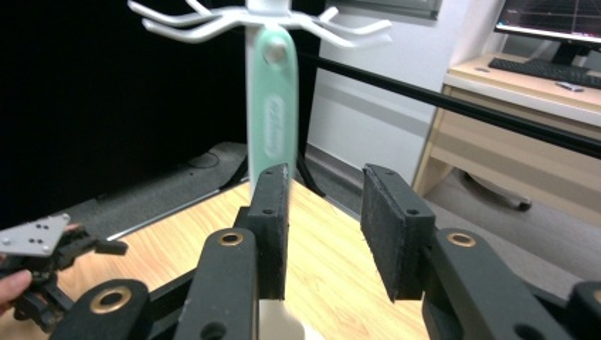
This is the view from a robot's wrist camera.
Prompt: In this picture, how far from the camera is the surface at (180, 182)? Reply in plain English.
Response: The depth is 174 cm.

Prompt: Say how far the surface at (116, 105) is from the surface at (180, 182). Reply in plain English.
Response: About 56 cm.

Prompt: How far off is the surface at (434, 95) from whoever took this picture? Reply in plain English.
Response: I'd estimate 105 cm.

